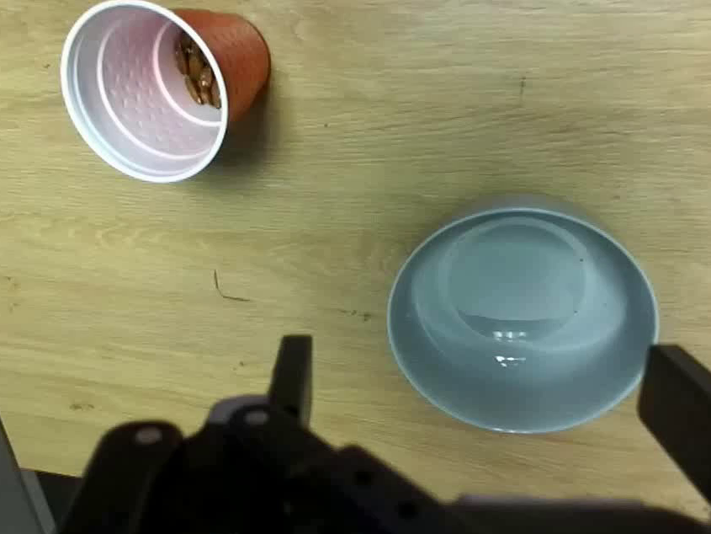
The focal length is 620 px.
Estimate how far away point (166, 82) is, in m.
0.41
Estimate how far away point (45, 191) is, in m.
0.52
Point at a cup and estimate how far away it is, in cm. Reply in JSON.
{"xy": [155, 133], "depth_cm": 39.6}
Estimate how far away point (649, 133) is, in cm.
39.6
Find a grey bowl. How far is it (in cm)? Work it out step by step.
Location: (522, 314)
Edge pixels: (426, 240), (618, 401)
Size in the image = sqrt((618 - 426)^2 + (401 - 240)^2) = 251 px
Real size: about 17.5 cm
Distance from the camera = focal length * real size / size in the image = 620 * 17.5 / 251 = 43.2 cm
